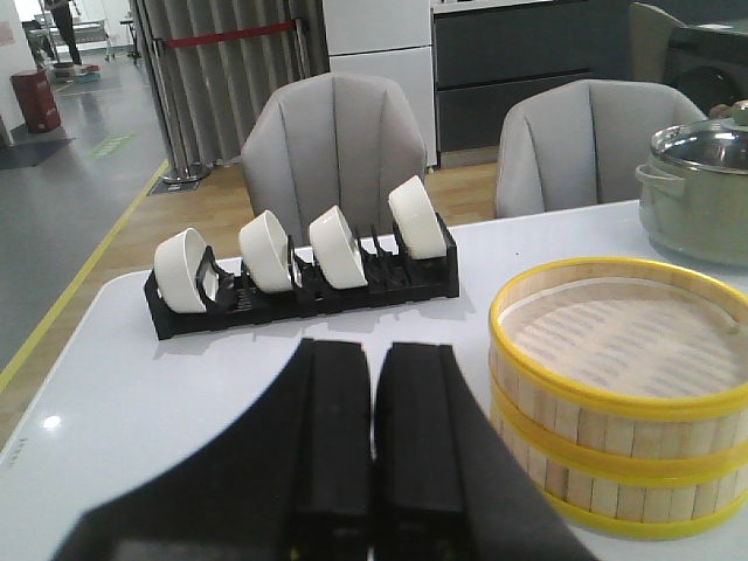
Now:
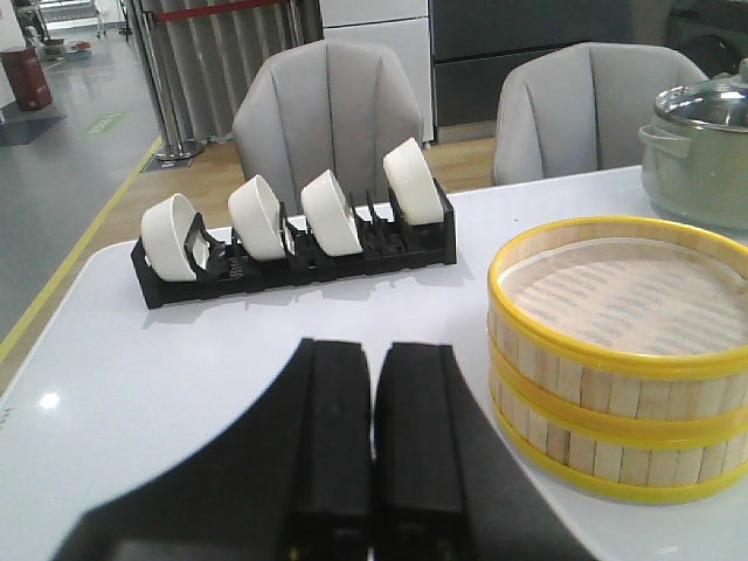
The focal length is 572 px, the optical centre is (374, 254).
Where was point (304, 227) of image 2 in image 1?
[311, 259]
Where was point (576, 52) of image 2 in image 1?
[576, 88]
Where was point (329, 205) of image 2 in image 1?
[335, 239]
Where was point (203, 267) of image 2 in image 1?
[213, 298]
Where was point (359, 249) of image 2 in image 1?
[364, 282]
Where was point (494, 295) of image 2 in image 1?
[495, 333]
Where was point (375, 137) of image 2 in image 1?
[380, 166]
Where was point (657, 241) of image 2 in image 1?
[652, 281]
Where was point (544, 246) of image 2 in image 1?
[543, 284]
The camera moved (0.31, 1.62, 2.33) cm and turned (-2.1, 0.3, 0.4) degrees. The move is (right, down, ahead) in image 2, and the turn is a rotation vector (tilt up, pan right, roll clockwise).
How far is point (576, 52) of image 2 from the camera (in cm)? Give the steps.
Same point in image 1: (576, 88)
Lens distortion: small
Without the rotation = (576, 88) rotated by (2.1, -0.3, -0.4) degrees = (574, 64)
Parallax in y = 64 - 52 = 12 px
Pixels from centre = 64 - 254 = -190 px
Depth = (focal length × move down - pixels from centre × move ahead) / parallax = (572 × 1.62 - (-190) × 2.33) / 12 = (926.64 - (-442.7)) / 12 = 1369.34 / 12 = 114.1 cm
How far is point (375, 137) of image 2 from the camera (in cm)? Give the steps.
Same point in image 1: (380, 166)
Lens distortion: small
Without the rotation = (380, 166) rotated by (2.1, -0.3, -0.4) degrees = (376, 144)
Parallax in y = 144 - 137 = 7 px, too small to triangulate
Depth ≈ 154.1 cm
